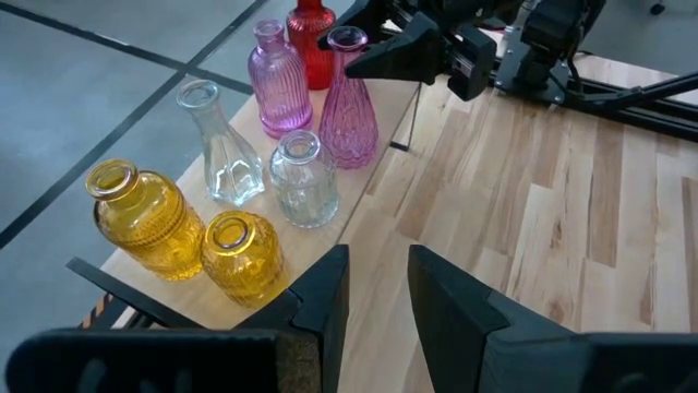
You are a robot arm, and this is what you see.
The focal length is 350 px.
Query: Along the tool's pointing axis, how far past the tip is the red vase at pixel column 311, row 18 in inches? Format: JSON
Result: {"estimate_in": 14.0}
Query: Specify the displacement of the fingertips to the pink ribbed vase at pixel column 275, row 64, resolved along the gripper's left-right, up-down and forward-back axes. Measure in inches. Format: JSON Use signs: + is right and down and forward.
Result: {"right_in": -3.5, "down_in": -2.4, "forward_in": 11.1}
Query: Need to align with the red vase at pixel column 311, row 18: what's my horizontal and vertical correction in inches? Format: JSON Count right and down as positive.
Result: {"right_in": -2.3, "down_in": -4.5}
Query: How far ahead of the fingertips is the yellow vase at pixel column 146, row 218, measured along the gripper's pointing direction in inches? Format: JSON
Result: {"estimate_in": 5.7}
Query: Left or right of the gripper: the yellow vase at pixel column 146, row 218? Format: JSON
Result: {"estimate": "left"}
